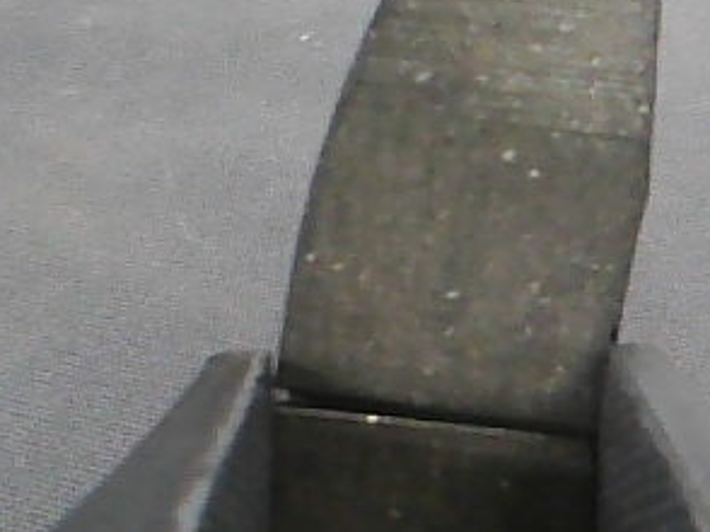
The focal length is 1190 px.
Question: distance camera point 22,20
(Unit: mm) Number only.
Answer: 640

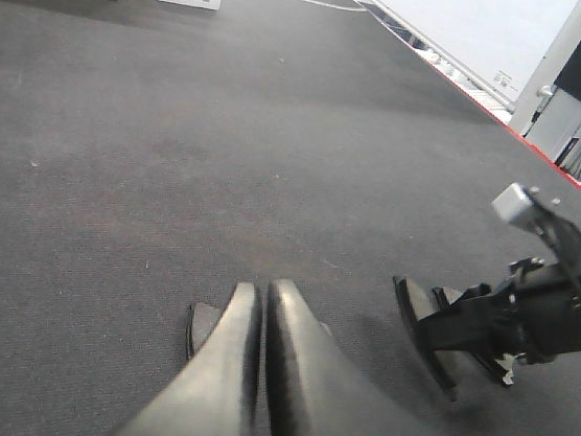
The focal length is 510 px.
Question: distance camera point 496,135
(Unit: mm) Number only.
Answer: 1051

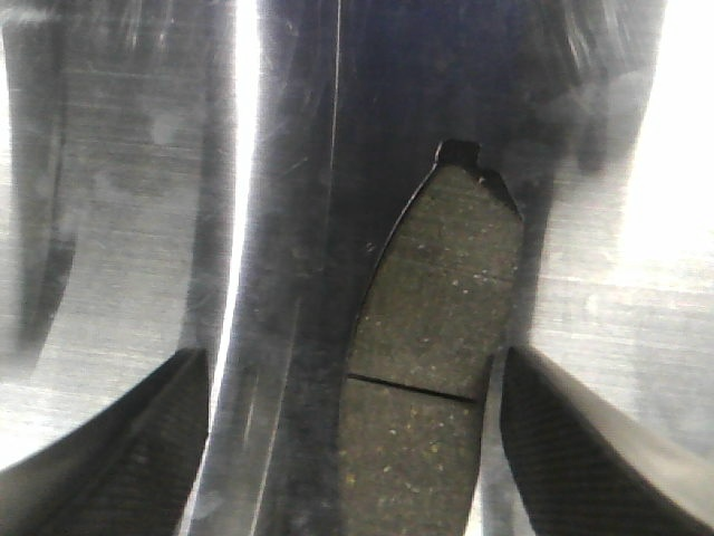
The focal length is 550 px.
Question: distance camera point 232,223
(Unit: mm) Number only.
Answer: 149

